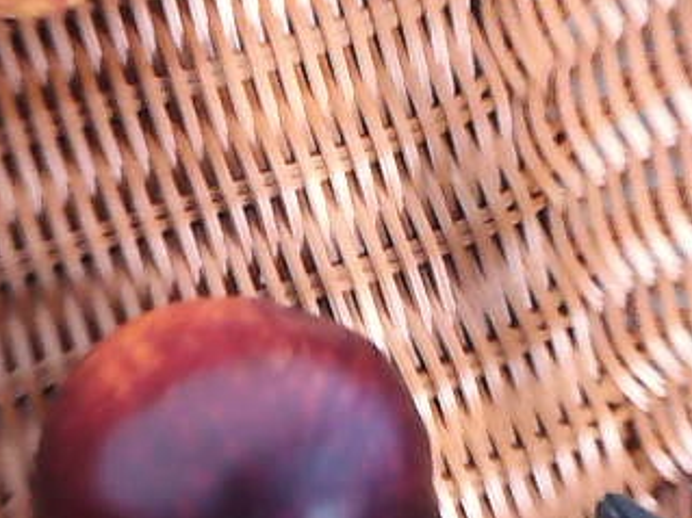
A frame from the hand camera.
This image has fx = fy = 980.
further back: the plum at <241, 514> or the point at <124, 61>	point at <124, 61>
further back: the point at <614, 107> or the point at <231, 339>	point at <614, 107>
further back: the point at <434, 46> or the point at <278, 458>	point at <434, 46>
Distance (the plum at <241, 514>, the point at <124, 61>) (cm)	10.2
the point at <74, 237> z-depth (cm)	18.3
